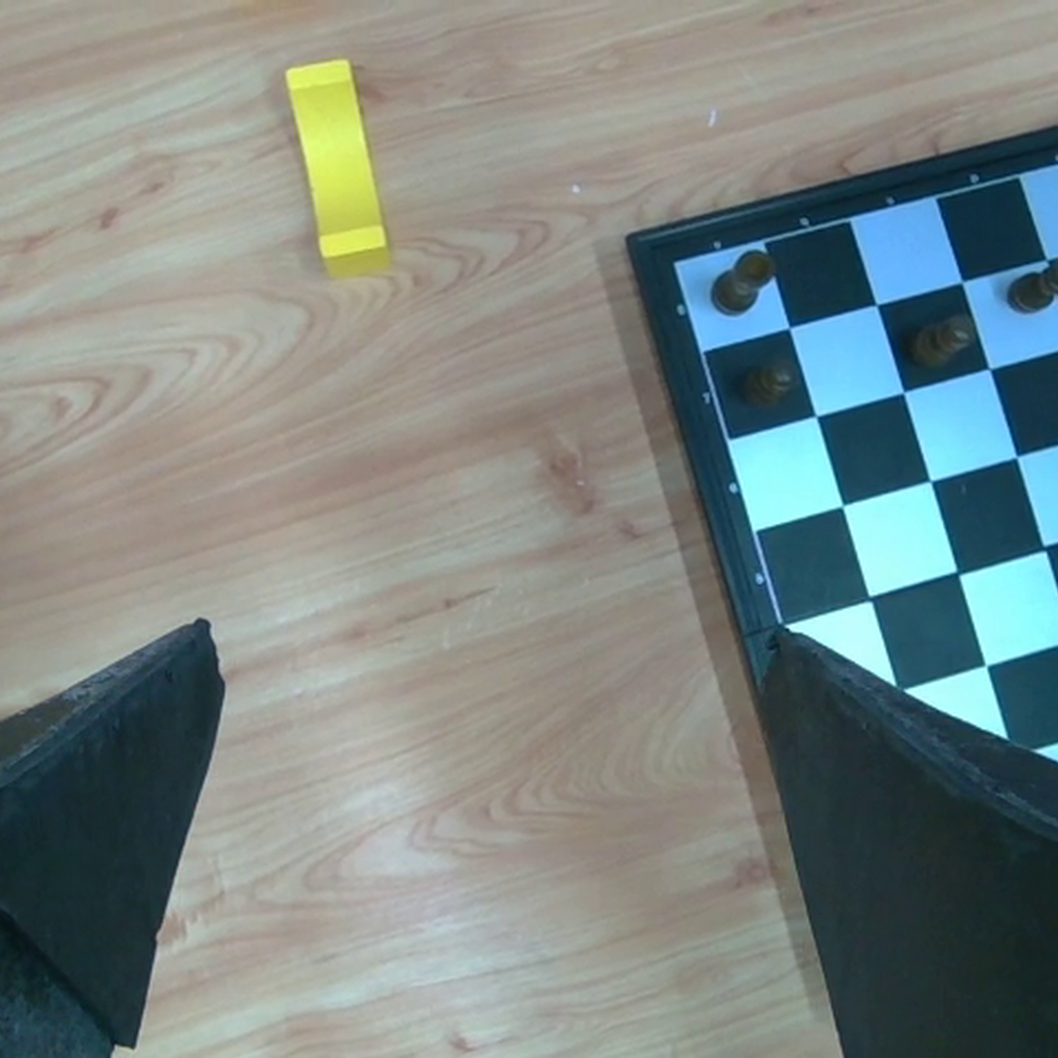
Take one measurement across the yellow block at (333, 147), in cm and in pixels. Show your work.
True span ≈ 8.0 cm
Opposite edges: (317, 65), (359, 274)
Apparent span = √((359 - 317)² + (274 - 65)²) = 213 px
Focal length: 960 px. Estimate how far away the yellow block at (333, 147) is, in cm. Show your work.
Depth = focal length · true span / apparent span = 960 · 8.0 / 213 = 36.1 cm
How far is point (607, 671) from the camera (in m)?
0.37
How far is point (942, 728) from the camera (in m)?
0.10
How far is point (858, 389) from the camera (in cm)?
36.3
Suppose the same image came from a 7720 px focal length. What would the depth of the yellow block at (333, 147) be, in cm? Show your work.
Depth = focal length · true span / apparent span = 7720 · 8.0 / 213 = 290.0 cm
